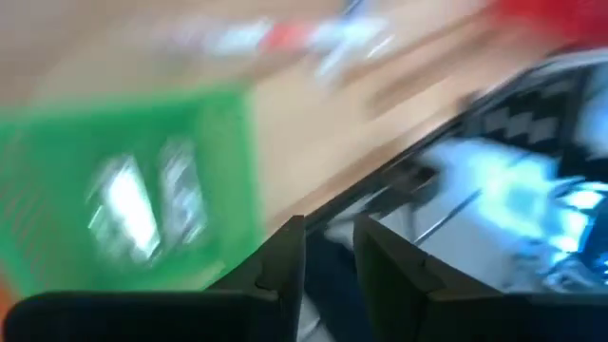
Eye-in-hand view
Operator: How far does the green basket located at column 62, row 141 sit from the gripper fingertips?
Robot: roughly 15.6 centimetres
